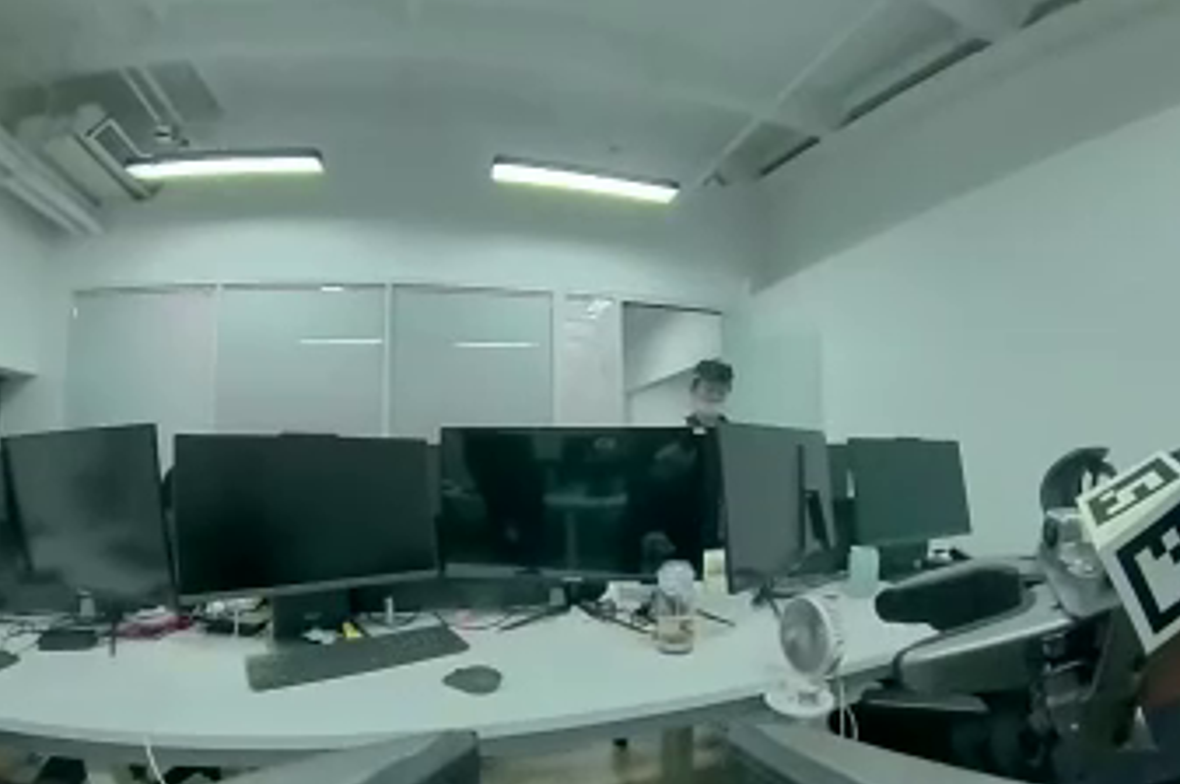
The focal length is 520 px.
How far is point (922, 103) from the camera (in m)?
2.645
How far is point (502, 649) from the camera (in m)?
1.038
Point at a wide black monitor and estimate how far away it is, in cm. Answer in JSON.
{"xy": [590, 505], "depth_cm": 121.5}
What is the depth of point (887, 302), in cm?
304.8
